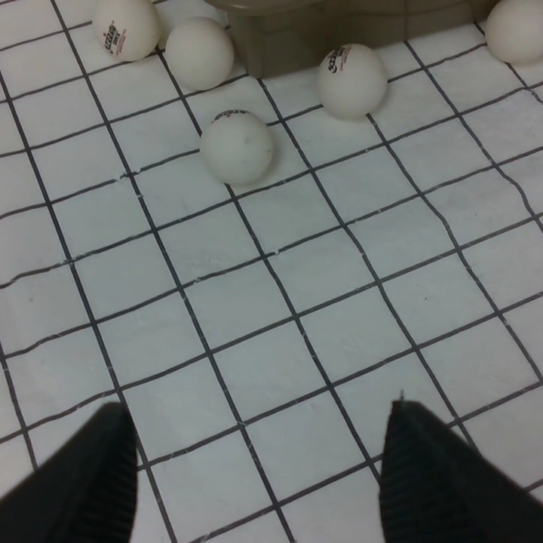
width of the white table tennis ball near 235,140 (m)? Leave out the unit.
0.038
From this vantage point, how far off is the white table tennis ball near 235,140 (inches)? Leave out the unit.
14.0
